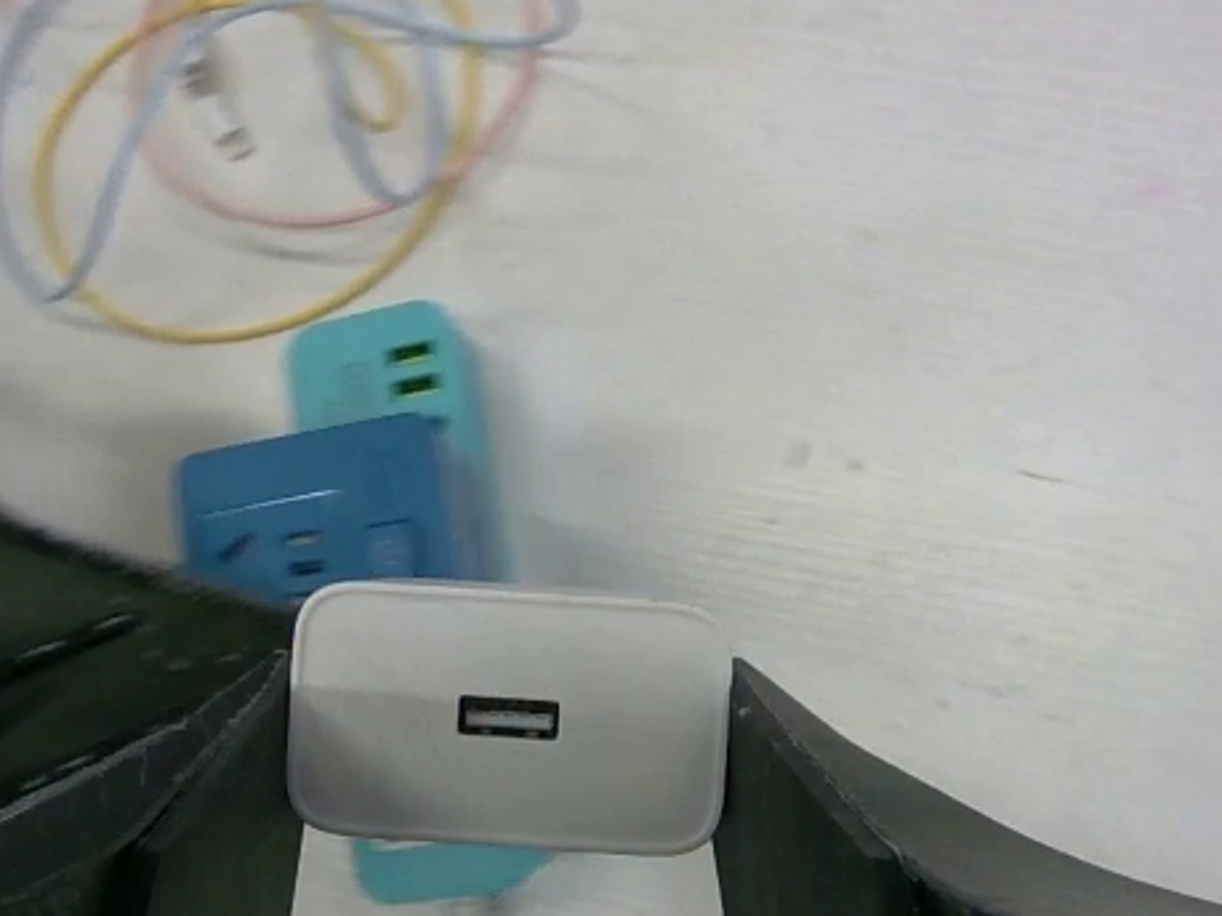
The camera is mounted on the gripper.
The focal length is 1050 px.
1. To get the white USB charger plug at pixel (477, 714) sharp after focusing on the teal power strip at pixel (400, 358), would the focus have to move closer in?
Yes
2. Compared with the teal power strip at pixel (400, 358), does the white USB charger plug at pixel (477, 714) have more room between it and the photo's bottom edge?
No
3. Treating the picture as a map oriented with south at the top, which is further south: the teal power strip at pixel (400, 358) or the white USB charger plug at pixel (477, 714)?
The teal power strip
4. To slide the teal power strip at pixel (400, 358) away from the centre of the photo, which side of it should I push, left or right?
Right
